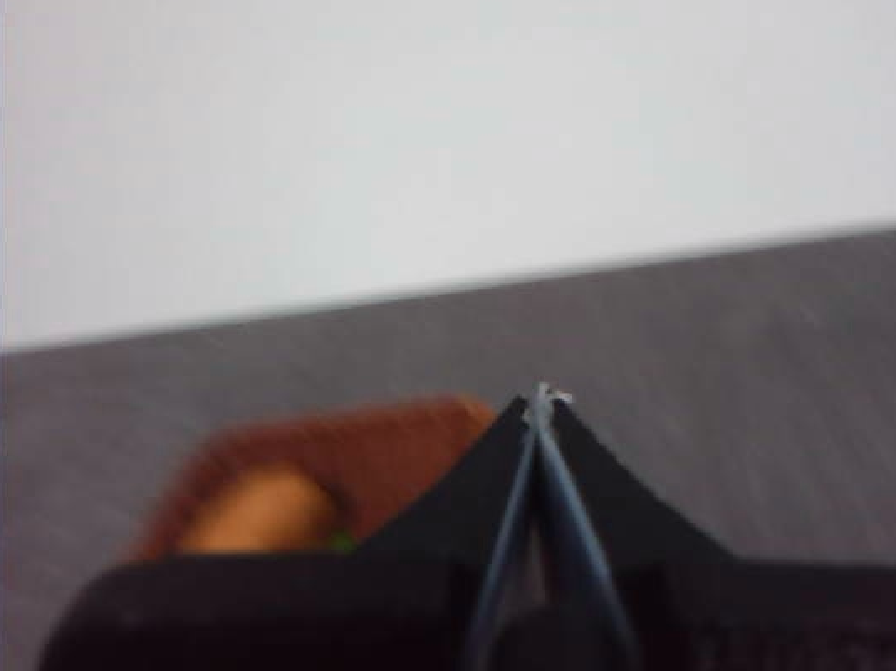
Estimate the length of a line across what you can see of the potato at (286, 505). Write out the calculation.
True size ≈ 7.9 cm
Endpoints: (197, 513), (336, 502)
Size in pixels = √((336 - 197)² + (513 - 502)²) = 139 px
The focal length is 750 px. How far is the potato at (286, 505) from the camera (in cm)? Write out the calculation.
Distance = focal length · true size / size in pixels = 750 · 7.9 / 139 = 42.6 cm
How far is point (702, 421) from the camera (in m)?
0.535
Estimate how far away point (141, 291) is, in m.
0.761
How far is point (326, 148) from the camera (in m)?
0.688
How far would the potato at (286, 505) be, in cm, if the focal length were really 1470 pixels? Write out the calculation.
Distance = focal length · true size / size in pixels = 1470 · 7.9 / 139 = 83.5 cm
